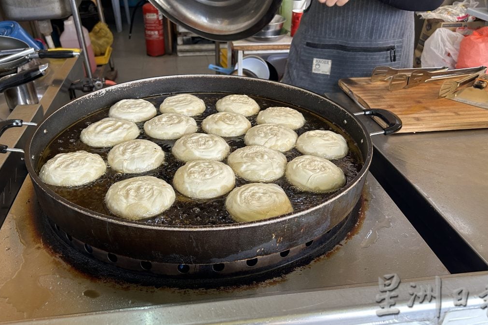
[INFO] the perforated burner housing at pixel (x=195, y=273)–the metal tongs at pixel (x=427, y=77) distance: 73 cm.
[INFO] distance the black rubber handle grip at pixel (x=20, y=78) to the large round frying pan at pixel (x=194, y=237): 57 cm.
